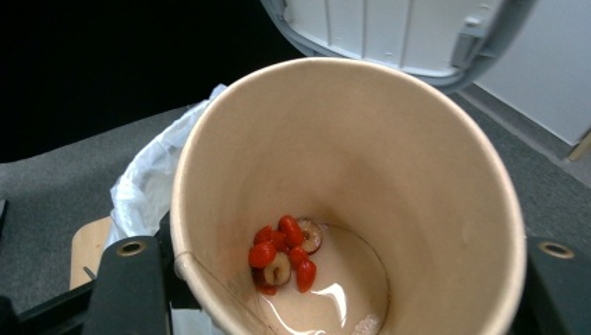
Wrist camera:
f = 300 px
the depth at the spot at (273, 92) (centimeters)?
roughly 9.9 centimeters
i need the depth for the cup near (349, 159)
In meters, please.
roughly 0.139 meters
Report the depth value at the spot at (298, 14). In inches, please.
roughly 10.2 inches
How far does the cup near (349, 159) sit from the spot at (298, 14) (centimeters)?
roughly 17.7 centimeters
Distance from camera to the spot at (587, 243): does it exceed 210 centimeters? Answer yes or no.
no
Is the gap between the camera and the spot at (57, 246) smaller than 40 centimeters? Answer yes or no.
no
